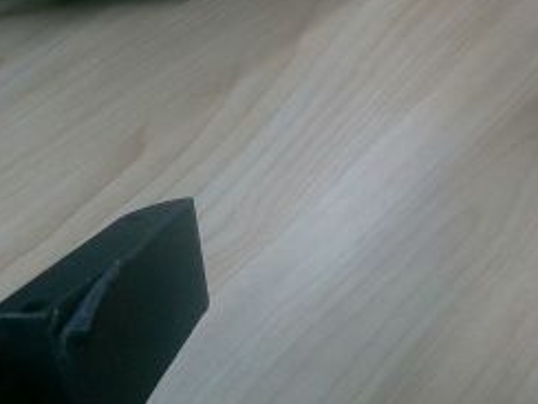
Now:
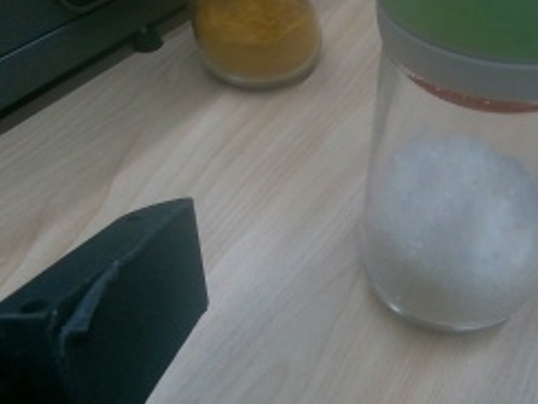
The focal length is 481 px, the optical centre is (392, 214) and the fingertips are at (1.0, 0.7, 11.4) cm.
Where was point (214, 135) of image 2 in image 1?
[392, 6]
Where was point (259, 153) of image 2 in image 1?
[436, 25]
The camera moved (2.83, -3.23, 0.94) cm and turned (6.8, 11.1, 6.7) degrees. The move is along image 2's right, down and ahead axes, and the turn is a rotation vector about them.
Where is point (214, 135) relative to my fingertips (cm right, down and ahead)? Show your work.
Match in image 1: (392, 6)
Lens distortion: small
Without the rotation = (392, 6) rotated by (-6.8, -11.1, -6.7) degrees = (279, 74)
Parallax in x = 279 − 214 = 65 px
Pixels from centre = 279 − 392 = -113 px
Depth = (focal length × move right − pixels from centre × move ahead) ÷ parallax = (481 × 2.83 − (-113) × 0.94) ÷ 65 = (1361.23 − (-106.22)) ÷ 65 = 1467.45 ÷ 65 = 22.6 cm
Right of the camera = (x − centre x) × depth ÷ focal length = (214 − 392) × 22.6 ÷ 481 = -8.4 cm
Down from the camera = (y − centre y) × depth ÷ focal length = (135 − 214) × 22.6 ÷ 481 = -3.7 cm
From the fingertips = (right, down, depth) − fingertips = (-8.4, -3.7, 22.6) − (1.0, 0.7, 11.4) = (-9.4, -4.4, 11.2) cm
Would the fingertips close on that exact spot? no
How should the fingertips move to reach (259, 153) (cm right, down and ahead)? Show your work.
Match in image 1: (436, 25)
Lens distortion: small
Without the rotation = (436, 25) rotated by (-6.8, -11.1, -6.7) degrees = (324, 89)
Parallax in x = 324 − 259 = 65 px
Pixels from centre = 324 − 392 = -68 px
Depth = (focal length × move right − pixels from centre × move ahead) ÷ parallax = (481 × 2.83 − (-68) × 0.94) ÷ 65 = (1361.23 − (-63.92)) ÷ 65 = 1425.15 ÷ 65 = 21.9 cm
Right of the camera = (x − centre x) × depth ÷ focal length = (259 − 392) × 21.9 ÷ 481 = -6.1 cm
Down from the camera = (y − centre y) × depth ÷ focal length = (153 − 214) × 21.9 ÷ 481 = -2.8 cm
From the fingertips = (right, down, depth) − fingertips = (-6.1, -2.8, 21.9) − (1.0, 0.7, 11.4) = (-7.1, -3.5, 10.5) cm
Would the fingertips close on that exact spot? no
